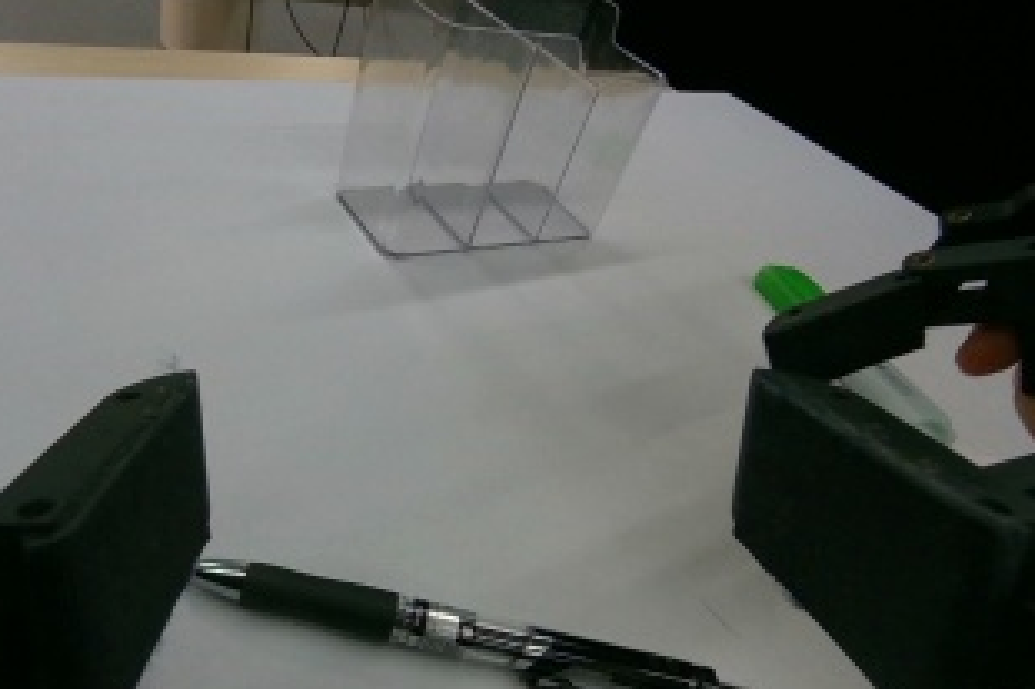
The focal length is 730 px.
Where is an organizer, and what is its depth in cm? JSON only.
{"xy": [507, 98], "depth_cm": 28.5}
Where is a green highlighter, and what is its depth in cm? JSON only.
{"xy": [787, 284], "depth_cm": 36.5}
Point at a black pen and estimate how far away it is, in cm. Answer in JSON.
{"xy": [673, 687], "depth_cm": 18.4}
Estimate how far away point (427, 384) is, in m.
0.261
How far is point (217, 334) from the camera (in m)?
0.253
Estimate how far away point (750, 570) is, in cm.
23.0
